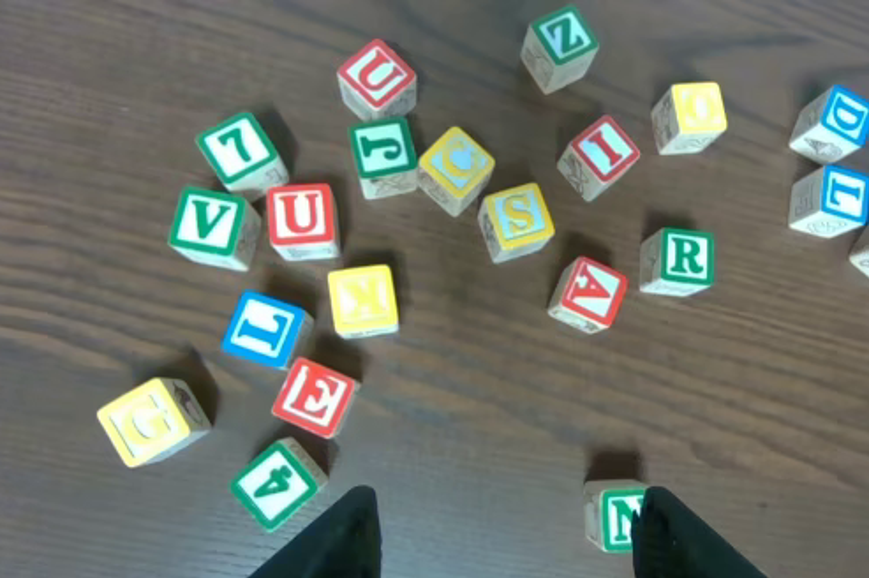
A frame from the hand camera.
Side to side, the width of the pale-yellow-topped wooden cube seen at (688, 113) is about 3.8 cm.
